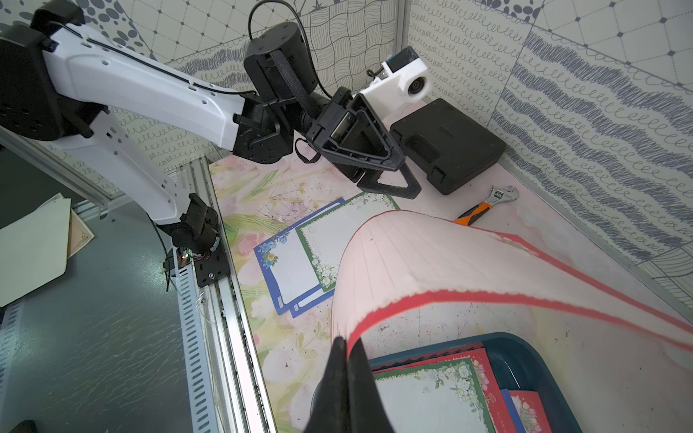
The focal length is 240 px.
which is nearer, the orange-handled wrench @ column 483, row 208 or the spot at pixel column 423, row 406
The spot at pixel column 423, row 406 is nearer.

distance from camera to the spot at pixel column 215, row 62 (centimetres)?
Roughly 61.1 centimetres from the viewpoint.

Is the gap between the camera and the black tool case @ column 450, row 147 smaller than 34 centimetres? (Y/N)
N

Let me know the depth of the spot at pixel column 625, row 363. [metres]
Somewhere near 0.399 metres.

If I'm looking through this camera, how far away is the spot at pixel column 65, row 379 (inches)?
It's roughly 18.5 inches from the lens.

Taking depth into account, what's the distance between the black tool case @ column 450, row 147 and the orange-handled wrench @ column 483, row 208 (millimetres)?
156 millimetres or so.

